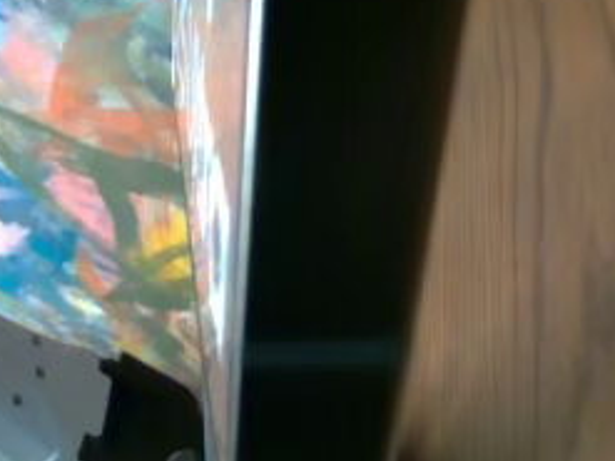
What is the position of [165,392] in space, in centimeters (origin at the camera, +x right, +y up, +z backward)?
(-7.2, -8.2, -40.6)

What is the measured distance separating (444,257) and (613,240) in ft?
0.447

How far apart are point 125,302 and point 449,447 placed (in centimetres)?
112.0

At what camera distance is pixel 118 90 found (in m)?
1.009

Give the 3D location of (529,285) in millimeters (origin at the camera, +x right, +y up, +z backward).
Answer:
(101, -25, -388)

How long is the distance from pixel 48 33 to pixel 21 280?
63.1 cm

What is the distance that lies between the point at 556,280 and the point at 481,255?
6.9 centimetres

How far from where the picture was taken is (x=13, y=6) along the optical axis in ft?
2.988

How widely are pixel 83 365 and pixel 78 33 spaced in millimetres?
654

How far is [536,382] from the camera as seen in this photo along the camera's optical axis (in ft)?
1.182

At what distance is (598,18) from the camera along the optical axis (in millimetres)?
412

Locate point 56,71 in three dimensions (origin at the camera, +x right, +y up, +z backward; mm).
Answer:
(-319, 202, -990)

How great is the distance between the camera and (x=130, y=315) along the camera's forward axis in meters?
1.489

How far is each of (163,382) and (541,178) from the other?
8.43 inches

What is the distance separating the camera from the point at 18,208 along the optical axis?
125.0 centimetres

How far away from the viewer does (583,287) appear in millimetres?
353

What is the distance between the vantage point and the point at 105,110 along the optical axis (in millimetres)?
1042

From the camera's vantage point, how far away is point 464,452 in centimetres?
39.1
